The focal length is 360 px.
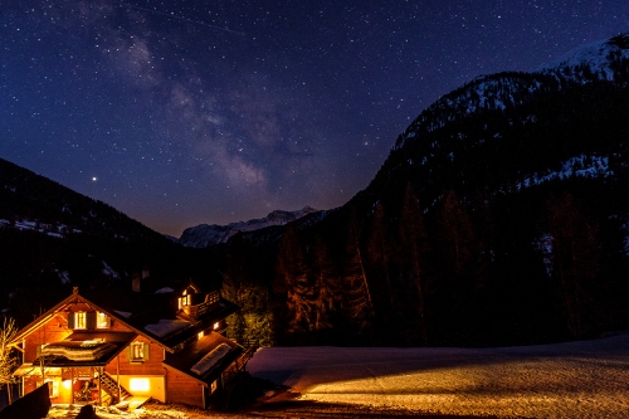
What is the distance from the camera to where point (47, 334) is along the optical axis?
2439cm

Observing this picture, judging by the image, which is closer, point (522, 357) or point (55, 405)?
point (55, 405)

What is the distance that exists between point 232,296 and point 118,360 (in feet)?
68.0

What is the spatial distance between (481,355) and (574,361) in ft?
20.5

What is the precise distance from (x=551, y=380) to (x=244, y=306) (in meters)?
31.6

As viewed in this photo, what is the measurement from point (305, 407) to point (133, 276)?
17.4 metres

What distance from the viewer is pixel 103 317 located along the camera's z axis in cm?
2438

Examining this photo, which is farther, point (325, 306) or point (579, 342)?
point (325, 306)

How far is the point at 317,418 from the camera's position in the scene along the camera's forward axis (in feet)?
59.4

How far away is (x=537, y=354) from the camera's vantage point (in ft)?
88.9

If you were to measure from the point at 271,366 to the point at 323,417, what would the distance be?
15188 mm

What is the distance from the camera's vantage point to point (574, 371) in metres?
21.8

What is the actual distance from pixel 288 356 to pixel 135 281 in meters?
16.3

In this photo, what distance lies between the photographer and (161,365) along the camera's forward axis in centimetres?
2366

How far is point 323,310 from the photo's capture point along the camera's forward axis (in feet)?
138

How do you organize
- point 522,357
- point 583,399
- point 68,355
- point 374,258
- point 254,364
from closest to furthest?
point 583,399 → point 68,355 → point 522,357 → point 254,364 → point 374,258

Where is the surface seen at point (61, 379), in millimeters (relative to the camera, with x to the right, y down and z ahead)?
(-17405, 11752, 23542)

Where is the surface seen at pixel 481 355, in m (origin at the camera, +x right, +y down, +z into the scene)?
(12.96, 11.55, 28.46)

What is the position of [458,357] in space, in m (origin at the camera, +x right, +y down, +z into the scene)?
(11.14, 11.69, 28.24)

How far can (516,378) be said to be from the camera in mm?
21866

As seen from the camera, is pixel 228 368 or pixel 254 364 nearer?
pixel 228 368

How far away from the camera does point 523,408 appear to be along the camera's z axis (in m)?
17.3

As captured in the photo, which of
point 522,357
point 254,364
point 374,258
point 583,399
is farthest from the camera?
point 374,258
